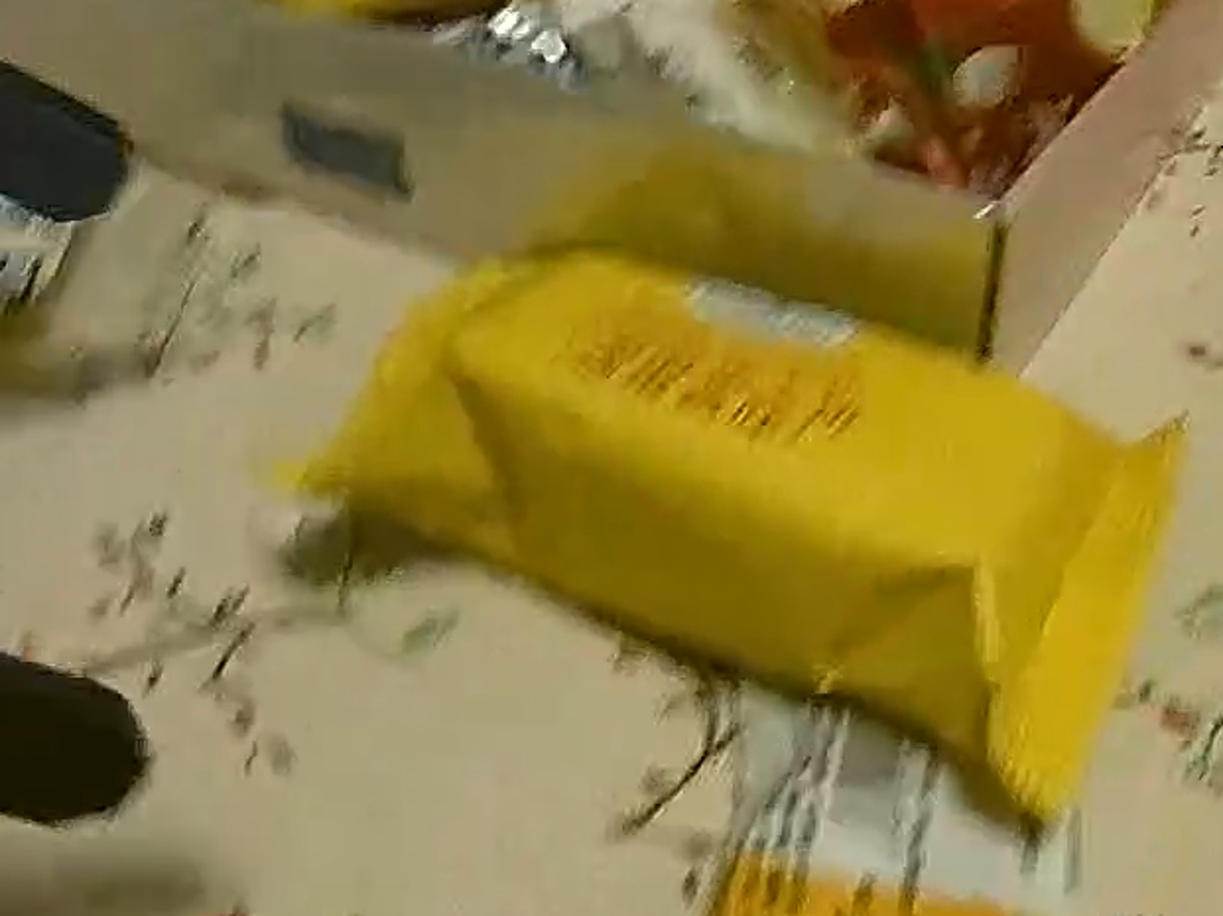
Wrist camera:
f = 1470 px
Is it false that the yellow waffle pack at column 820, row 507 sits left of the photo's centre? yes
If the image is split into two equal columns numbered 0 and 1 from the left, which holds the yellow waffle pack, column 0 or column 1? column 1
